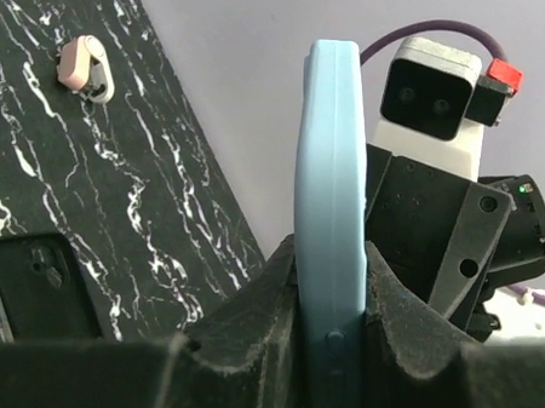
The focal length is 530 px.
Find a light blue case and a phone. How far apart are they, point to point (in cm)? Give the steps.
Light blue case: pixel (332, 134), depth ≈ 9.8 cm
Phone: pixel (33, 259), depth ≈ 37.5 cm
Offset across the image ≈ 22.9 cm
Depth offset = 37.5 − 9.8 = 27.7 cm
Distance = √(offset across the image² + depth offset²) = √(22.9² + 27.7²) = 35.9 cm
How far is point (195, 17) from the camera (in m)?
0.754
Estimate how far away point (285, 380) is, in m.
0.079
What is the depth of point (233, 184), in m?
0.774
